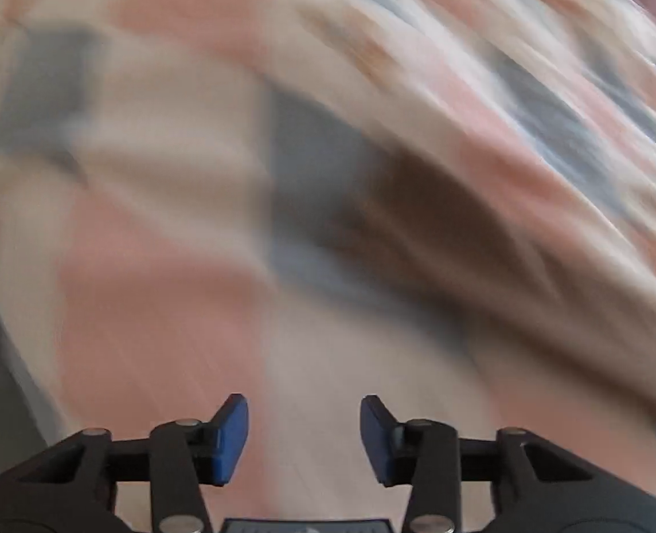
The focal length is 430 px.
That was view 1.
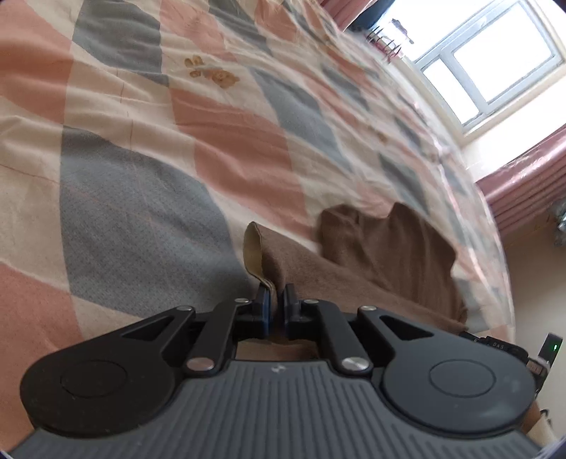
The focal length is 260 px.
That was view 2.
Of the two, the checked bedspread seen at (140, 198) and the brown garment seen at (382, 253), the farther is the brown garment.
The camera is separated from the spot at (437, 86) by 1931 millimeters.
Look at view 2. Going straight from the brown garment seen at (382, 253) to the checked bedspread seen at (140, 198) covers 291 millimeters.
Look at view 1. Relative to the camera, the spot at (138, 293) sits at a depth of 226 millimeters.
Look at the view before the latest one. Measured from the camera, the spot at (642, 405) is 222 millimeters away.
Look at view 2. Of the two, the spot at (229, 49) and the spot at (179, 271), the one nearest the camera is the spot at (179, 271).
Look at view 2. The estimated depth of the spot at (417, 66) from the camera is 1889 millimeters.
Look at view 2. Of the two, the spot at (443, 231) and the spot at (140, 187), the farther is the spot at (443, 231).
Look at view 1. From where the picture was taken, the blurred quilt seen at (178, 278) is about 232 millimeters away.
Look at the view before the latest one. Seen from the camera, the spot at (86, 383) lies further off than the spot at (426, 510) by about 144 millimeters.
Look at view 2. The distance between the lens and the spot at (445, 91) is 1919 millimeters.
